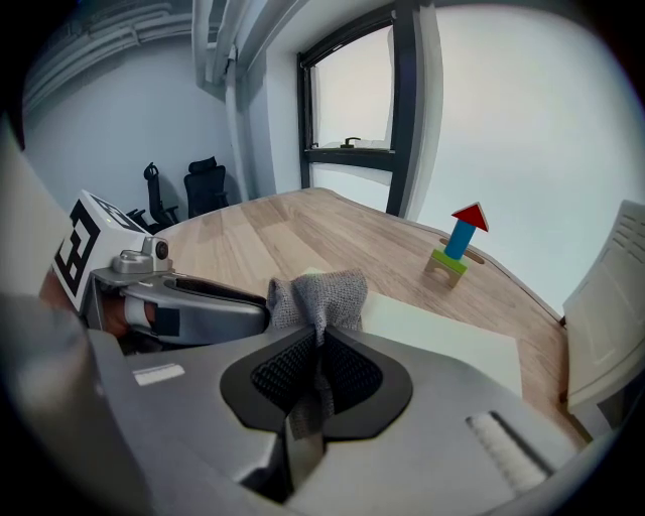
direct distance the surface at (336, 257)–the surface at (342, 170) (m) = 0.881
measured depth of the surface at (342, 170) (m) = 0.947
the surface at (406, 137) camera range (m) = 0.490
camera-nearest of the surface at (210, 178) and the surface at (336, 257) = surface at (336, 257)
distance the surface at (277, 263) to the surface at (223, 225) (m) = 0.287
